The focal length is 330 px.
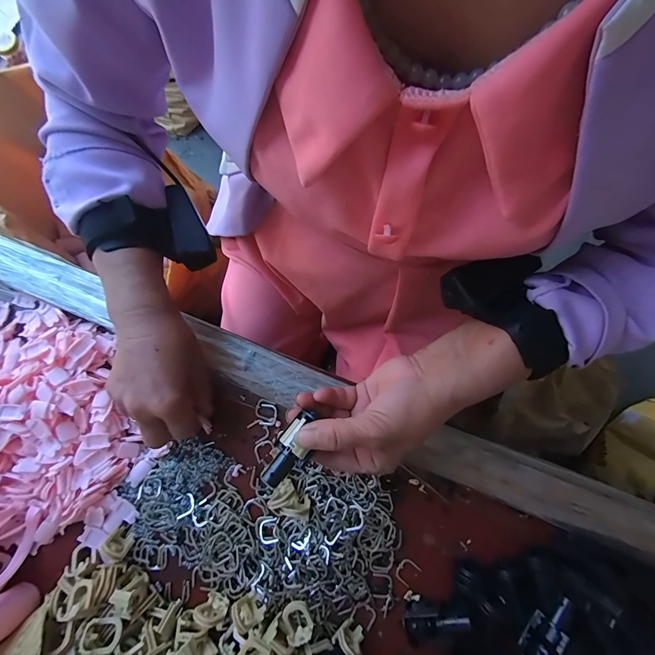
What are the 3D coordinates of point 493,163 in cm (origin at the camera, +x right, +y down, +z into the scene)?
(7.2, -7.1, 14.4)

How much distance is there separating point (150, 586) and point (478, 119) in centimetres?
39.9

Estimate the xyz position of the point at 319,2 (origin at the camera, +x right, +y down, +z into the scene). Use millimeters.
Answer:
(-3, -119, 121)

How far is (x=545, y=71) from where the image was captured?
4.63 inches

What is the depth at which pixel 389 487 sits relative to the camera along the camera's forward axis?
0.956 feet

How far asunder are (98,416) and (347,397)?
221 millimetres

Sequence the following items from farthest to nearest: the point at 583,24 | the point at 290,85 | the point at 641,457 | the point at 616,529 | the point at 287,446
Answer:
the point at 641,457 → the point at 616,529 → the point at 287,446 → the point at 290,85 → the point at 583,24

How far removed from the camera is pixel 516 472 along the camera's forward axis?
27.8 centimetres

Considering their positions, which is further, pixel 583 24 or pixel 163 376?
pixel 163 376

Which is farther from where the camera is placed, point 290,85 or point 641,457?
point 641,457

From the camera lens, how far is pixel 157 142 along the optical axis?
0.934ft

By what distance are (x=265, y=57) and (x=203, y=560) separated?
13.98 inches

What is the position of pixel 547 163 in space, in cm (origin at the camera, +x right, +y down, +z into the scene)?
(10.0, -7.5, 15.2)

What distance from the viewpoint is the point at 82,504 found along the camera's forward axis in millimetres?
280

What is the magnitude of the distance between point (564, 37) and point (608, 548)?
1.141ft

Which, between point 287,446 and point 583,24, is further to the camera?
point 287,446

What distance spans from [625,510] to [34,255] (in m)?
0.574

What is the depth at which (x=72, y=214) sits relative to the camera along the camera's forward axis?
24.1 cm

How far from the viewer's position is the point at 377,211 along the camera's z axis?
0.187 metres

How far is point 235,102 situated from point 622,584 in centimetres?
42.5

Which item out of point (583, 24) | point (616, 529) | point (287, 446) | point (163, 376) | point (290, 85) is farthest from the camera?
point (616, 529)

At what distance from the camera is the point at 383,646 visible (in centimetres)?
27.0

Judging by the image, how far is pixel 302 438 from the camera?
0.699 feet
